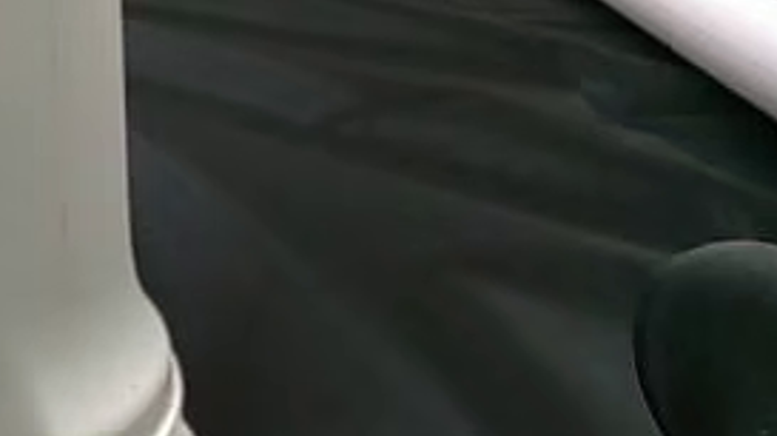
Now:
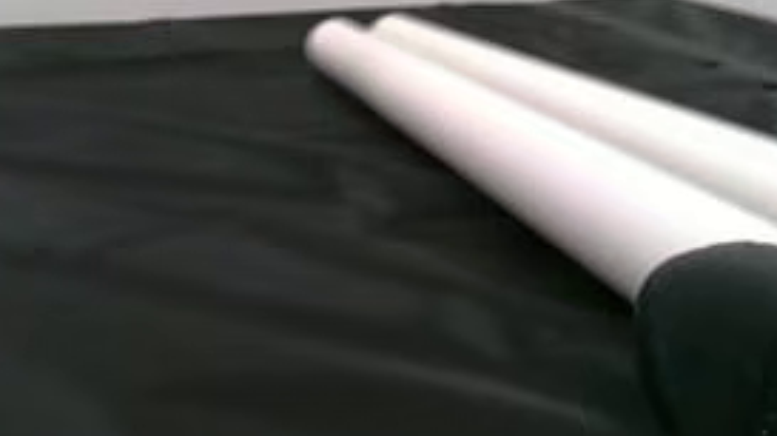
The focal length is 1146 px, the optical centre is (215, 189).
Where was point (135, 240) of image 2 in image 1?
[364, 113]
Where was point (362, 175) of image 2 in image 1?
[591, 63]
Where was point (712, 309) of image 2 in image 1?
on the gripper
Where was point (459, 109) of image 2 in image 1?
out of view
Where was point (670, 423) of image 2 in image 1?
on the gripper
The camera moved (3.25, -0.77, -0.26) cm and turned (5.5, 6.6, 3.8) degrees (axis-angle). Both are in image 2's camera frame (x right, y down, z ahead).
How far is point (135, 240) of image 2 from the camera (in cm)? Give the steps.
In image 1: (364, 113)
Lens distortion: small
Corrected for the turn = (364, 113) rotated by (-5.5, -6.6, -3.8) degrees = (229, 218)
Parallax in x = 229 - 135 = 94 px
Pixels from centre = 229 - 215 = 14 px
Depth = (focal length * move right - pixels from centre * move ahead) / parallax = (1146 * 3.25 - 14 * (-0.26)) / 94 = (3724.5 - (-3.64)) / 94 = 3728.14 / 94 = 39.7 cm
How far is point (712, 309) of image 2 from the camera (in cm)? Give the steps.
In image 1: it moves with the camera, so can't triangulate
Estimated depth ≈ 8.9 cm
